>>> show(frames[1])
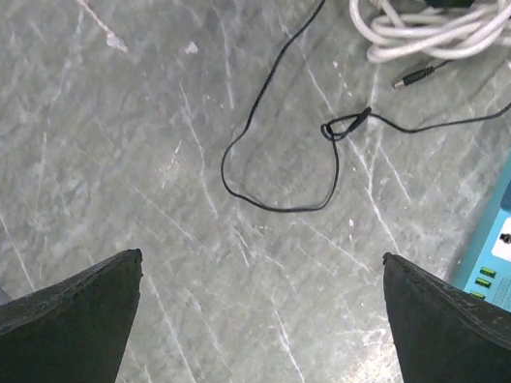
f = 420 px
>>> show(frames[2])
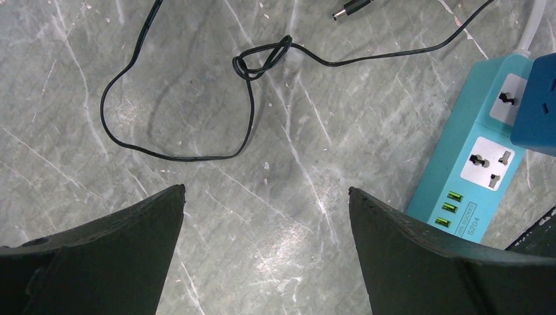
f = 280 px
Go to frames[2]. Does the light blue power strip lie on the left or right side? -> right
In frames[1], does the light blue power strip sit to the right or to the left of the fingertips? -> right
